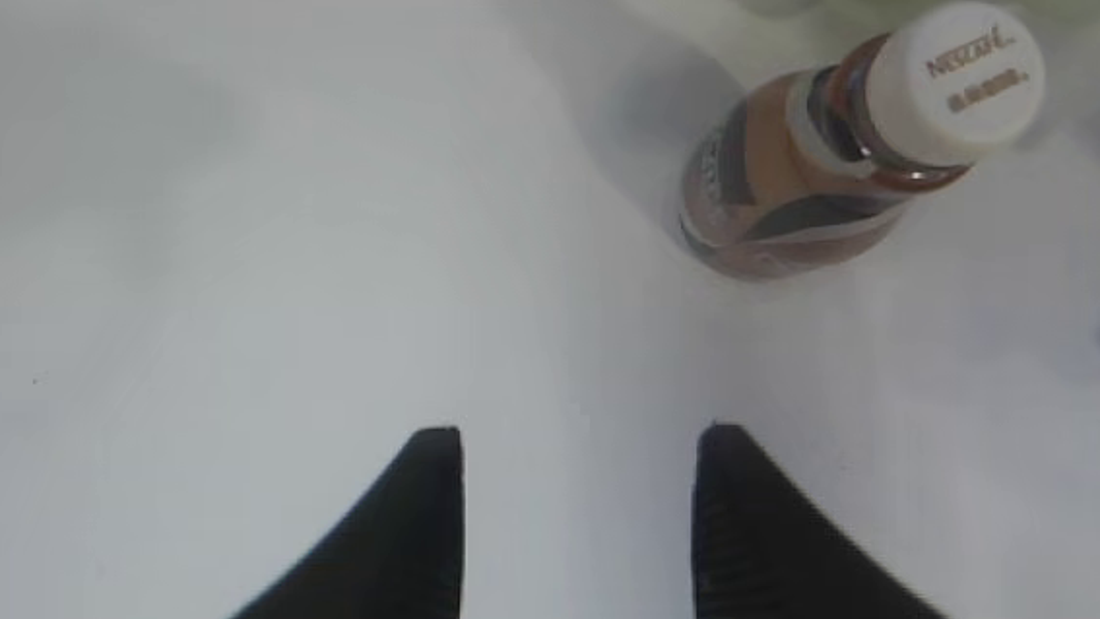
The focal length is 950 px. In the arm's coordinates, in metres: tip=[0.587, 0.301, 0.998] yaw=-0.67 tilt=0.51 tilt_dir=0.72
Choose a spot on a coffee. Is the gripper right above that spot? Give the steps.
Coffee: at (852, 138)
Going straight down, the gripper lands at: (505, 413)
Offset right in the picture ~ 0.074 m
Offset up in the picture ~ 0.070 m
Picture right, in the arm's axes = (cos(yaw), sin(yaw)) = (cos(-0.67), sin(-0.67)) = (0.784, -0.621)
Picture up, in the arm's axes = (-sin(yaw), cos(yaw)) = (0.621, 0.784)
Move = offset right * picture right + offset up * picture up = 0.074 * (0.784, -0.621) + 0.070 * (0.621, 0.784) = (0.101, 0.009) m
New position = tip + move = (0.587, 0.301) + (0.101, 0.009) = (0.688, 0.310) m
Distance to move = sqrt(0.101**2 + 0.009**2) = 0.101 m
Lined up (within 0.02 m)? 0.101 >= 0.02, so no
